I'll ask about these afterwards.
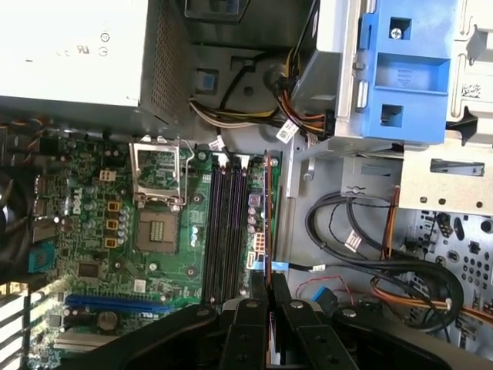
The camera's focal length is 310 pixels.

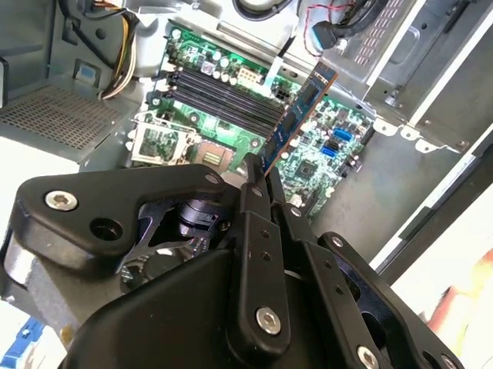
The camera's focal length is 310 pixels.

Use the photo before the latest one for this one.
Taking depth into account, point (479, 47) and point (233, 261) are 24.7 centimetres apart.
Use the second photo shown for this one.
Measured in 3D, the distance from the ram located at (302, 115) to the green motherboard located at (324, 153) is 21.7 centimetres.
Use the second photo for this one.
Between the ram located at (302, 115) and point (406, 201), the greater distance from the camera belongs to point (406, 201).
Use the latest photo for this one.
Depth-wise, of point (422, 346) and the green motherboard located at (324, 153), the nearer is point (422, 346).
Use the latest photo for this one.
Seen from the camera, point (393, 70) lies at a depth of 33.0 centimetres.
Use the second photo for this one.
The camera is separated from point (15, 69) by 26.7 centimetres.
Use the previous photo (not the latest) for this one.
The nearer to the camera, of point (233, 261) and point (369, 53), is point (369, 53).
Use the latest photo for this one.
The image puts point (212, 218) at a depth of 11.2 centimetres.
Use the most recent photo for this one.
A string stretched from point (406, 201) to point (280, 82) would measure 17.1 centimetres.
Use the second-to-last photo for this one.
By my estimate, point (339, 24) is 15.9 centimetres from the camera.
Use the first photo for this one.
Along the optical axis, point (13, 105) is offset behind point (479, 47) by 3.0 centimetres.
